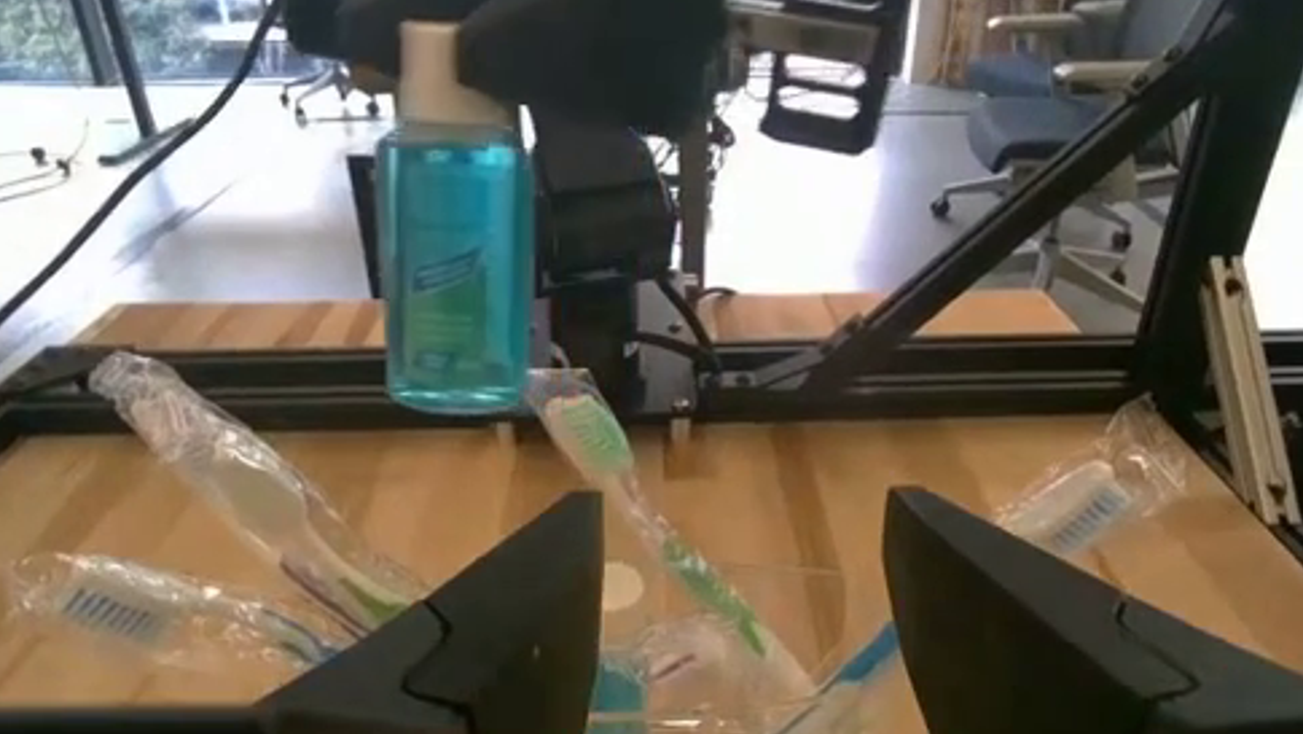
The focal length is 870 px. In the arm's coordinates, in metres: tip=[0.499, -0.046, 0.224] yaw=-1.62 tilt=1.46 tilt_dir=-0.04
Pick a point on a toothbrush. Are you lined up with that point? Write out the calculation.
Toothbrush: at (576, 418)
Spot straight below the gripper: below the picture
Error right in the picture ≈ -0.039 m
Error up in the picture ≈ 0.122 m
Picture right, in the arm's axes = (cos(yaw), sin(yaw)) = (cos(-1.62), sin(-1.62)) = (-0.049, -0.999)
Picture up, in the arm's axes = (-sin(yaw), cos(yaw)) = (0.999, -0.049)
Move = error right × picture right + error up × picture up = -0.039 × (-0.049, -0.999) + 0.122 × (0.999, -0.049) = (0.124, 0.033) m
New position = tip + move = (0.499, -0.046) + (0.124, 0.033) = (0.623, -0.013) m
Distance to move = √(0.124² + 0.033²) = 0.128 m
Lined up (within 0.02 m)? 0.128 ≥ 0.02, so no
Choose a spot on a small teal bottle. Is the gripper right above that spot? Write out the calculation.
Small teal bottle: at (458, 267)
Spot straight below the gripper: below the picture
Error right in the picture ≈ -0.060 m
Error up in the picture ≈ 0.095 m
Picture right, in the arm's axes = (cos(yaw), sin(yaw)) = (cos(-1.62), sin(-1.62)) = (-0.049, -0.999)
Picture up, in the arm's axes = (-sin(yaw), cos(yaw)) = (0.999, -0.049)
Move = error right × picture right + error up × picture up = -0.060 × (-0.049, -0.999) + 0.095 × (0.999, -0.049) = (0.098, 0.055) m
New position = tip + move = (0.499, -0.046) + (0.098, 0.055) = (0.597, 0.009) m
Distance to move = √(0.098² + 0.055²) = 0.112 m
Lined up (within 0.02 m)? 0.112 ≥ 0.02, so no
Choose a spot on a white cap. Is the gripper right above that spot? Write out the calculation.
White cap: at (433, 100)
Spot straight below the gripper: below the picture
Error right in the picture ≈ -0.061 m
Error up in the picture ≈ 0.098 m
Picture right, in the arm's axes = (cos(yaw), sin(yaw)) = (cos(-1.62), sin(-1.62)) = (-0.049, -0.999)
Picture up, in the arm's axes = (-sin(yaw), cos(yaw)) = (0.999, -0.049)
Move = error right × picture right + error up × picture up = -0.061 × (-0.049, -0.999) + 0.098 × (0.999, -0.049) = (0.101, 0.056) m
New position = tip + move = (0.499, -0.046) + (0.101, 0.056) = (0.600, 0.010) m
Distance to move = √(0.101² + 0.056²) = 0.115 m
Lined up (within 0.02 m)? 0.115 ≥ 0.02, so no
